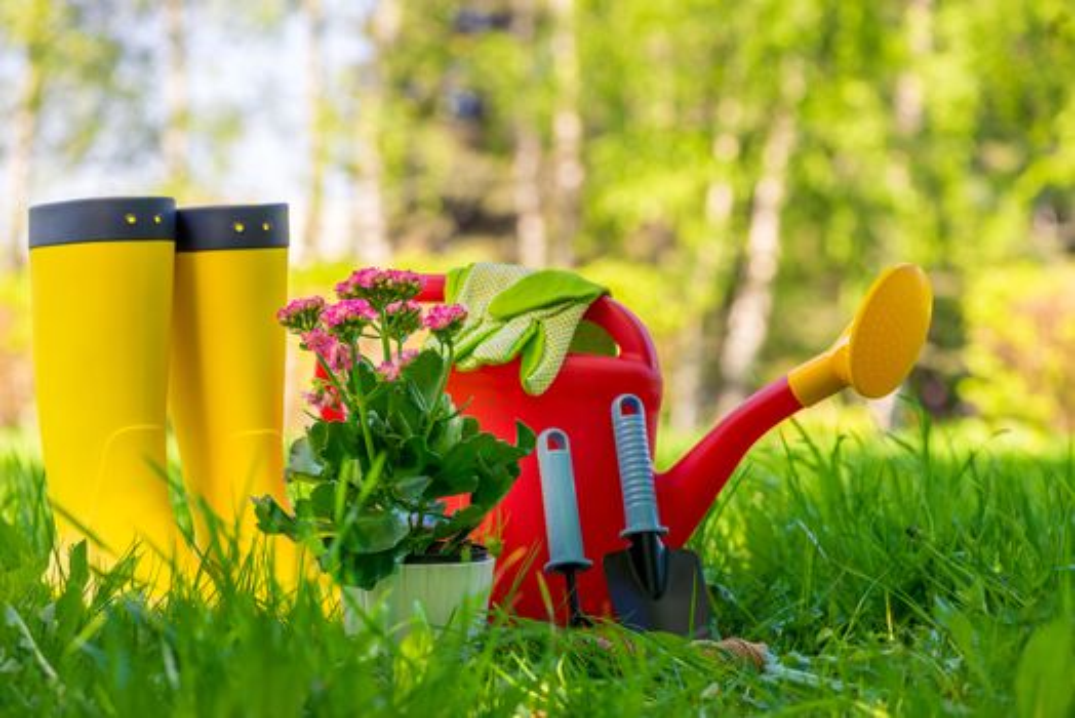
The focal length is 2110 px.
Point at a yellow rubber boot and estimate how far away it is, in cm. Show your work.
Location: (103, 370)
Edges: (95, 202), (111, 559)
Size in the image = √((111 - 95)² + (559 - 202)²) = 357 px
Physical size ≈ 32.9 cm
Depth = focal length × physical size / size in the image = 2110 × 32.9 / 357 = 194.5 cm
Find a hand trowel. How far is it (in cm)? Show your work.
Location: (647, 556)
Edges: (618, 396), (671, 632)
Size in the image = √((671 - 618)² + (632 - 396)²) = 242 px
Physical size ≈ 21.6 cm
Depth = focal length × physical size / size in the image = 2110 × 21.6 / 242 = 188.3 cm
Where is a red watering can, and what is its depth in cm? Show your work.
Location: (694, 470)
Edges: (485, 528), (928, 310)
Size in the image = √((928 - 485)² + (528 - 310)²) = 494 px
Physical size ≈ 45.2 cm
Depth = focal length × physical size / size in the image = 2110 × 45.2 / 494 = 193.1 cm
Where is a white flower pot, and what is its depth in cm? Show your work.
Location: (423, 597)
Edges: (345, 612), (491, 585)
Size in the image = √((491 - 345)² + (612 - 585)²) = 148 px
Physical size ≈ 12.1 cm
Depth = focal length × physical size / size in the image = 2110 × 12.1 / 148 = 172.5 cm
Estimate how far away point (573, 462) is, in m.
1.931
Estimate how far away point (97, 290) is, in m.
1.932
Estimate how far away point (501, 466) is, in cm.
177.2
